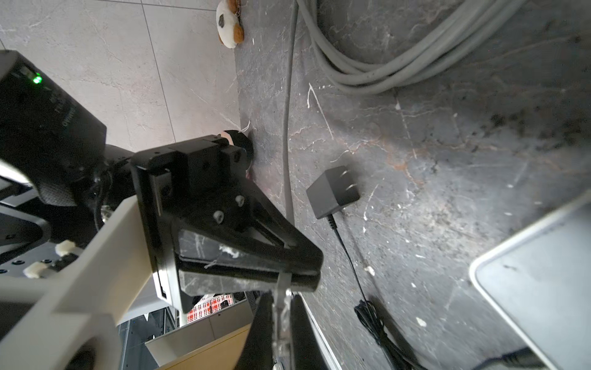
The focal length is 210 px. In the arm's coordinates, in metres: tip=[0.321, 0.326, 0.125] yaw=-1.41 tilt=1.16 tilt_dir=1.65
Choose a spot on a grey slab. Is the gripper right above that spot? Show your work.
Grey slab: at (464, 150)
Spot straight below the gripper: (436, 239)
Offset right in the image ~ 0.002 m
Offset up in the image ~ 0.056 m
Image right, in the arm's axes = (cos(yaw), sin(yaw)) = (cos(-1.41), sin(-1.41)) = (0.160, -0.987)
Image up, in the arm's axes = (-sin(yaw), cos(yaw)) = (0.987, 0.160)
Move = offset right * image right + offset up * image up = 0.002 * (0.160, -0.987) + 0.056 * (0.987, 0.160) = (0.056, 0.007) m
Goal = tip + move = (0.321, 0.326) + (0.056, 0.007) = (0.377, 0.333) m
Length of the move = sqrt(0.056**2 + 0.007**2) = 0.056 m
Lined up (within 0.02 m)? 0.056 >= 0.02, so no
